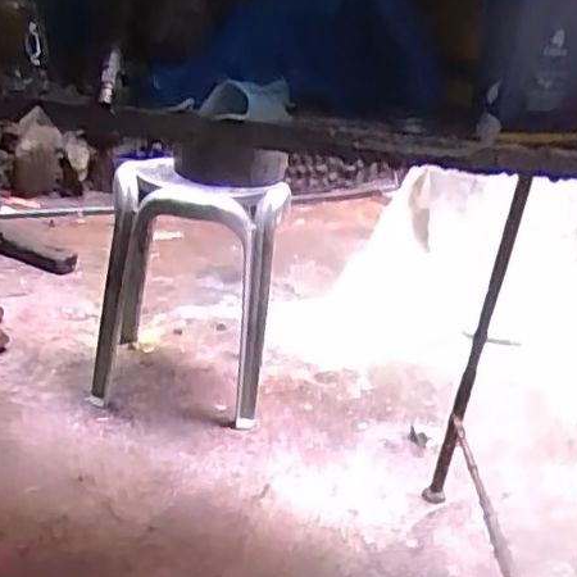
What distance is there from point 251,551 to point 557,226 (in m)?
0.863

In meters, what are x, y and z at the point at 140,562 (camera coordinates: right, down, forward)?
(-0.204, 0.379, 1.051)

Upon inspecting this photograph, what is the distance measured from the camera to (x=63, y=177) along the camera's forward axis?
7.512 feet

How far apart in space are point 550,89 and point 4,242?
170.7 cm

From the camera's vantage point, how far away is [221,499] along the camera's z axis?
1.194 meters

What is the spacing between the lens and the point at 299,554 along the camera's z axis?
111.6 centimetres

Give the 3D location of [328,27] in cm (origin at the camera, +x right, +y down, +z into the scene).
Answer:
(3.6, -24.7, 79.8)

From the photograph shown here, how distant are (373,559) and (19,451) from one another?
608mm

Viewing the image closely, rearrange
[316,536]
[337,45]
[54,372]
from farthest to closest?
[54,372], [316,536], [337,45]

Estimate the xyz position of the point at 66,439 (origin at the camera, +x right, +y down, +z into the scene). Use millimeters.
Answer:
(-388, 262, 1336)

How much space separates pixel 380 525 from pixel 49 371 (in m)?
0.731

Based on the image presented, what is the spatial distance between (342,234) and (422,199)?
0.343 metres

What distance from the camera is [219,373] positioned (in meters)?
1.569

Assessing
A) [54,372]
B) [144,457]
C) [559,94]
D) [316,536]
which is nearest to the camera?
[559,94]

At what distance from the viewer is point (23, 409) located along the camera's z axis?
1.417m

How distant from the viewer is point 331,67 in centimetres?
86.5

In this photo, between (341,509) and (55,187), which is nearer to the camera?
(341,509)

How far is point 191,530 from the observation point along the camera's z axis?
1.130 metres

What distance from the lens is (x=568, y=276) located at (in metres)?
1.607

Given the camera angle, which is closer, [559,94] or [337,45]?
[559,94]

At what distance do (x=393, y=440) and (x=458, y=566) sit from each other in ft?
0.943

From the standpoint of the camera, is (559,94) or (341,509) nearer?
(559,94)

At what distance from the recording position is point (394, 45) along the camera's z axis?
848 millimetres
